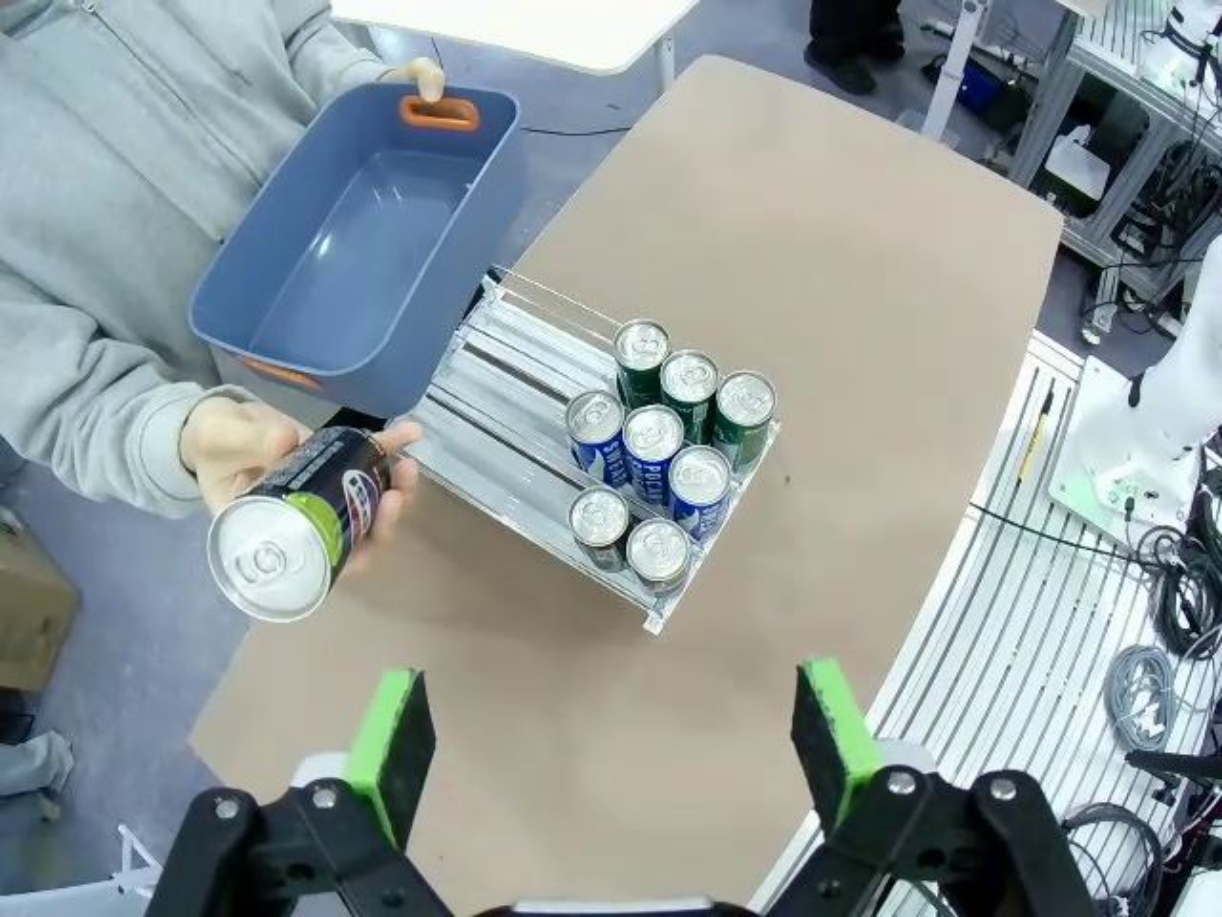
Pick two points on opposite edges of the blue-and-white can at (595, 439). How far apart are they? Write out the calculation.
Actual size ≈ 4.4 cm
Edge pixels: (571, 442), (622, 437)
Apparent size = √((622 − 571)² + (442 − 437)²) = 51 px
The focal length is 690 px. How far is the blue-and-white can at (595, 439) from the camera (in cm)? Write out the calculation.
Depth = focal length × actual size / apparent size = 690 × 4.4 / 51 = 59.5 cm
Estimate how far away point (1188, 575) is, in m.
0.70
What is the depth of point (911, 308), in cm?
75.1
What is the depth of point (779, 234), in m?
0.80
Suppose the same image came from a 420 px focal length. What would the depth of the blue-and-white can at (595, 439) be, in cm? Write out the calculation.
Depth = focal length × actual size / apparent size = 420 × 4.4 / 51 = 36.2 cm
